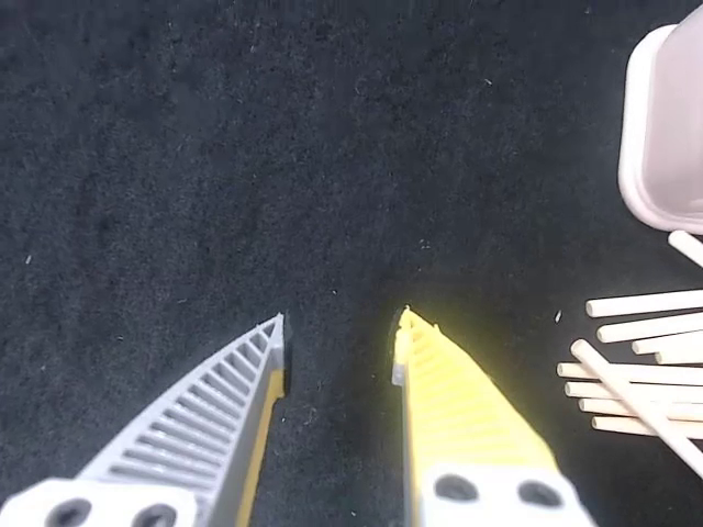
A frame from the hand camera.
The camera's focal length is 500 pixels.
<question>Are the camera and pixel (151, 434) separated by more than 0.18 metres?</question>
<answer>no</answer>
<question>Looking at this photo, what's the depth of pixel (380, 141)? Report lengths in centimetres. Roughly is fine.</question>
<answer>Roughly 17 centimetres from the viewpoint.</answer>
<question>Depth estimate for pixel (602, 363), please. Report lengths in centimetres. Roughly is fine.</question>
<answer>17 centimetres from the camera.</answer>
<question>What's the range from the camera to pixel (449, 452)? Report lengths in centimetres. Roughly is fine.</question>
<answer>Somewhere near 9 centimetres.</answer>
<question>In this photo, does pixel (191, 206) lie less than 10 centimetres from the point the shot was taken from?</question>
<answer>no</answer>
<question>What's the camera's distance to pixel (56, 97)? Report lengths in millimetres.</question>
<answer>Its depth is about 176 millimetres.</answer>
